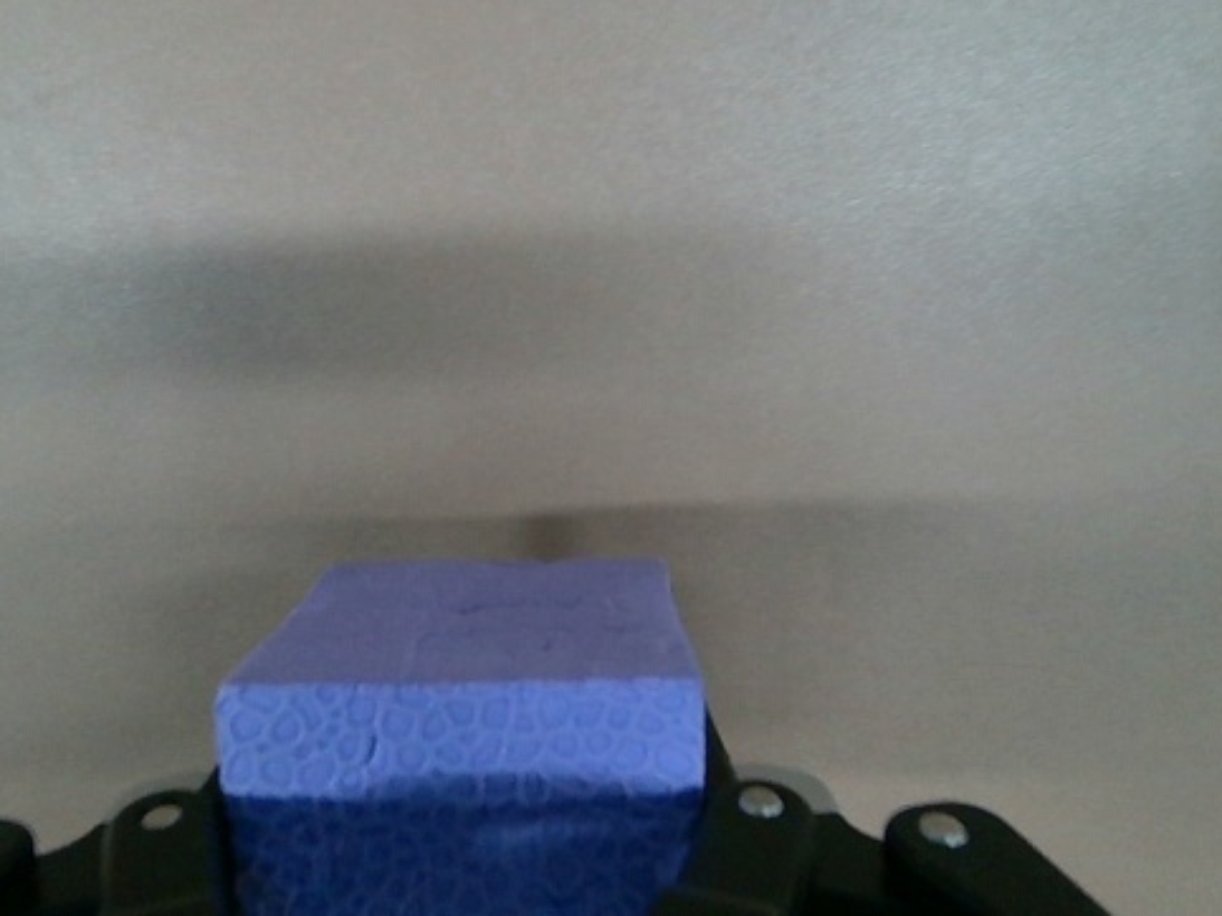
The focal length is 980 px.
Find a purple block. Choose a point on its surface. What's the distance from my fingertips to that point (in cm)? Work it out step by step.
Where the fingertips would meet: pixel (488, 709), depth ≈ 16.4 cm
Purple block: pixel (464, 742), depth ≈ 11.9 cm
Forward = object depth - fingertip depth = 11.9 - 16.4 = -4.5 cm
Right of the fingertips ≈ 0.0 cm
Down from the fingertips ≈ -1.2 cm
Straight-line distance = √(forward² + right² + down²) = √((-4.5)² + 0.0² + (-1.2)²) = 4.7 cm
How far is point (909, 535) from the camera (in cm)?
20.2
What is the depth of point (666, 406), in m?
0.204
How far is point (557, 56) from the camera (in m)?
0.197
